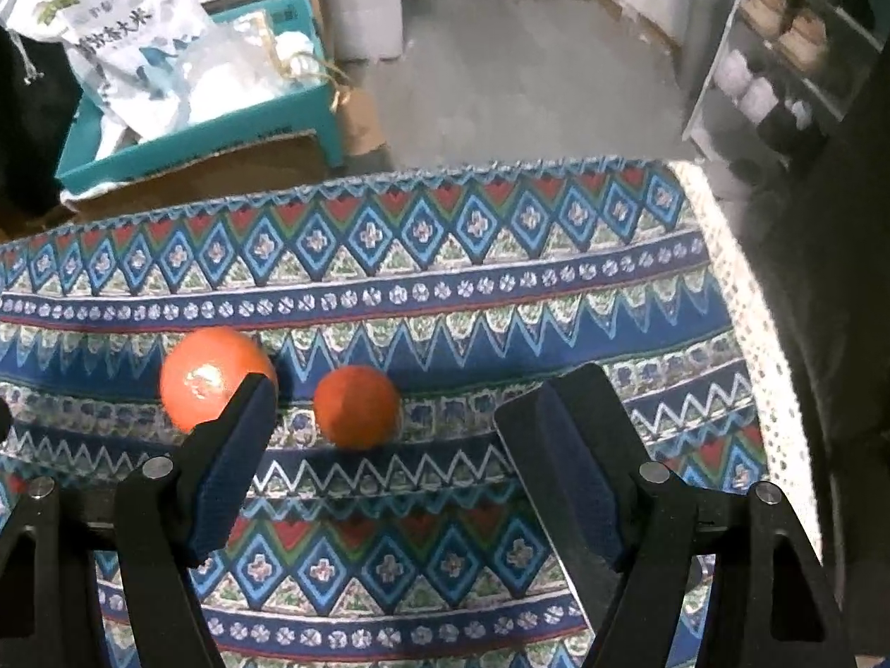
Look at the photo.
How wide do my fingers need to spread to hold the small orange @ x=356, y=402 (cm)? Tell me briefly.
The breadth of the small orange @ x=356, y=402 is about 4.4 cm.
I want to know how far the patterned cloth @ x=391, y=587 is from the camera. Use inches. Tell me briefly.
The estimated depth of the patterned cloth @ x=391, y=587 from the camera is 7.4 in.
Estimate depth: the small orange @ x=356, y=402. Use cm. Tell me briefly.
In this image, the depth of the small orange @ x=356, y=402 is roughly 21.0 cm.
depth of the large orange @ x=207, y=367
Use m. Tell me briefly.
The large orange @ x=207, y=367 is at a depth of 0.209 m.
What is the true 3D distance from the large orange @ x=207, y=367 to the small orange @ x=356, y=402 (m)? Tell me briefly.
The straight-line distance between the large orange @ x=207, y=367 and the small orange @ x=356, y=402 is 0.080 m.
